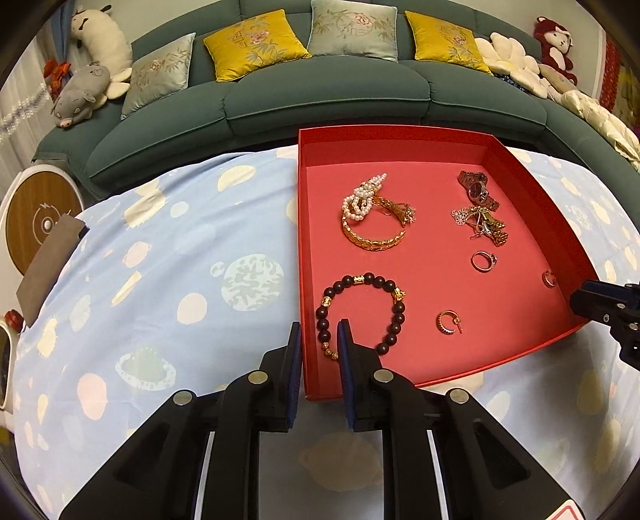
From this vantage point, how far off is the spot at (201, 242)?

20.9 centimeters

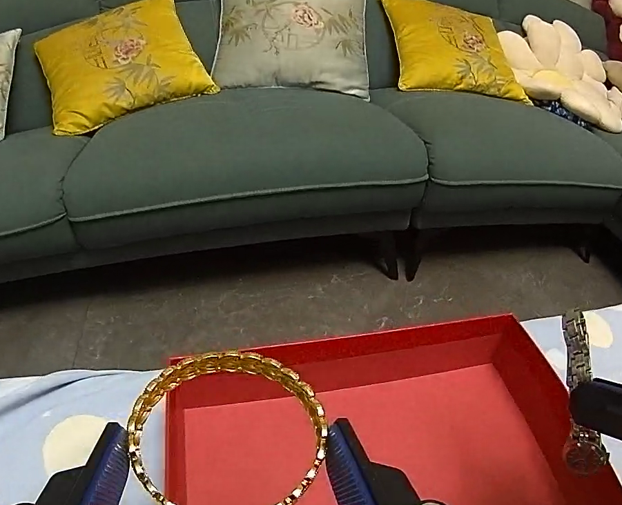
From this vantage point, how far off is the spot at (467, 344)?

28.7 centimeters

